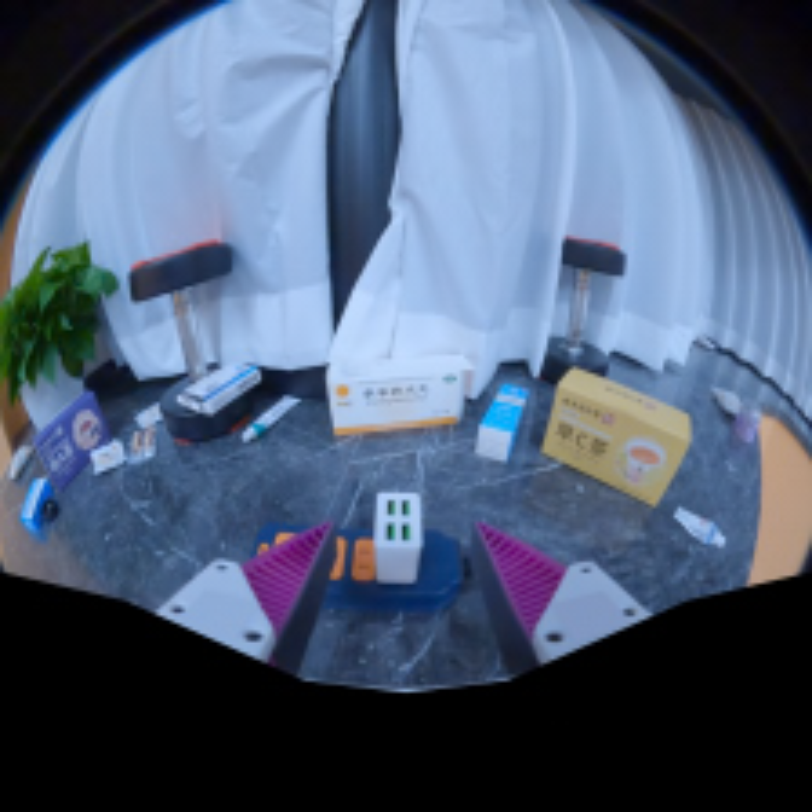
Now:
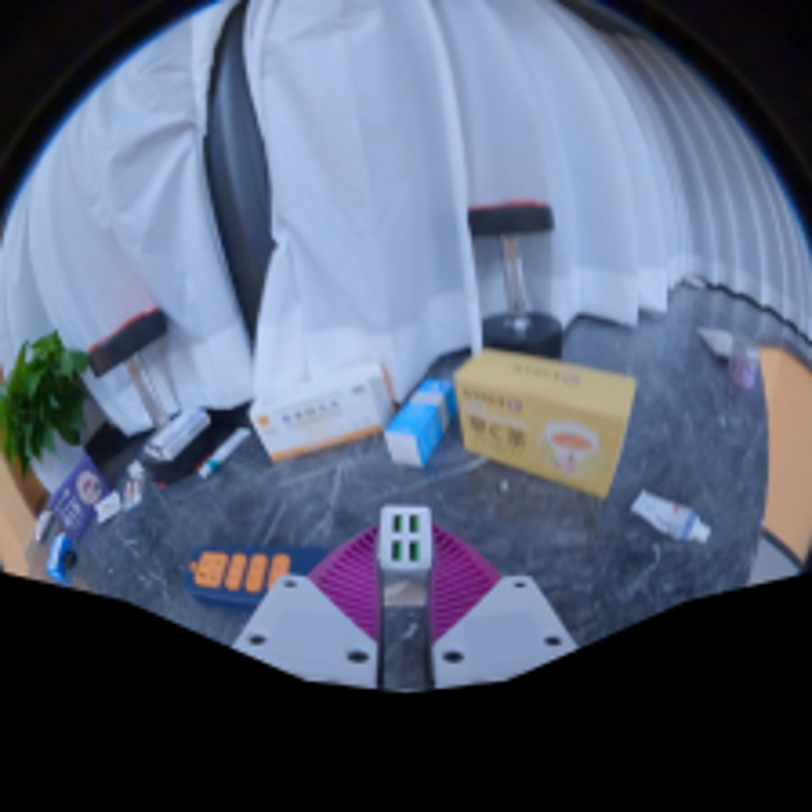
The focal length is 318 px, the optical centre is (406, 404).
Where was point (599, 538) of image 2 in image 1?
[654, 537]
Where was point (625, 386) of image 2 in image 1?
[683, 418]
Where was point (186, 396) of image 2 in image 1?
[230, 349]
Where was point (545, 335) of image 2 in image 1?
[593, 364]
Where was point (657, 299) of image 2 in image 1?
[680, 352]
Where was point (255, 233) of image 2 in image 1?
[367, 198]
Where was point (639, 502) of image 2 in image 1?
[678, 513]
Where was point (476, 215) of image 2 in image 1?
[569, 245]
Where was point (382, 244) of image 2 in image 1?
[503, 248]
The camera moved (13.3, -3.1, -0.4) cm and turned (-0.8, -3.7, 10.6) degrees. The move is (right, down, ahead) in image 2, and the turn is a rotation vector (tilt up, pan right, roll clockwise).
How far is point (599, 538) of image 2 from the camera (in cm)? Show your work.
Match in image 1: (654, 537)
Lens distortion: too large to triangulate
Estimated depth ~ 22.3 cm
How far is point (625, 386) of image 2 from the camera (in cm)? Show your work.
Match in image 1: (683, 418)
Lens distortion: too large to triangulate
Estimated depth ~ 23.8 cm
